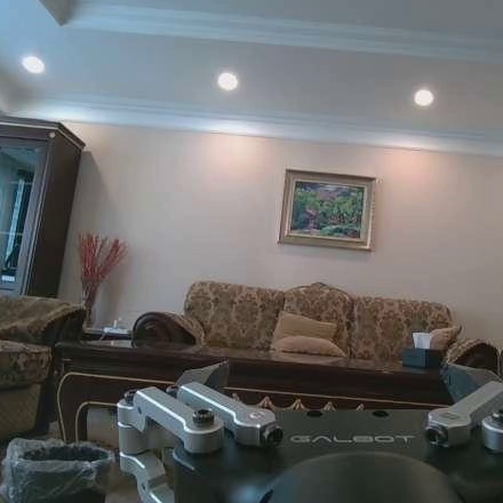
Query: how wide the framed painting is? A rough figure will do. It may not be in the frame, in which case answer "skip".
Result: 0.8 meters
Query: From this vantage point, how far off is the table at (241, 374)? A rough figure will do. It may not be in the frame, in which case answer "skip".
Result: 1.5 meters
